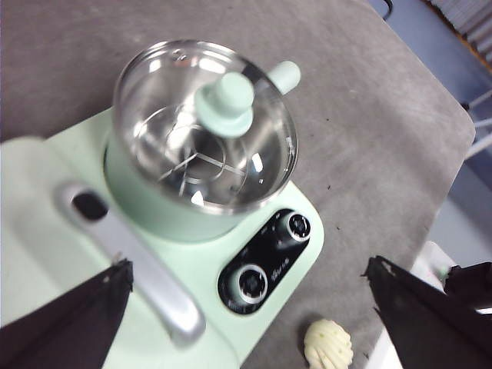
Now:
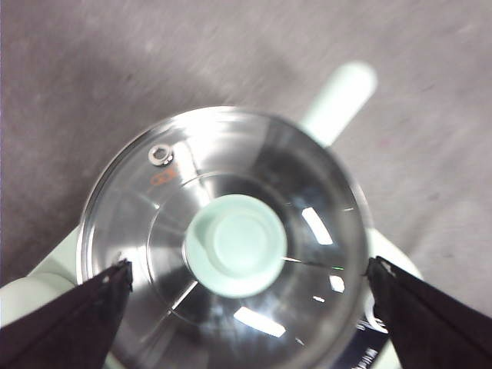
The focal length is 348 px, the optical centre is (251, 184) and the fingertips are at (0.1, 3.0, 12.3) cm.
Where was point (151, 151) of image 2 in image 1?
[172, 51]
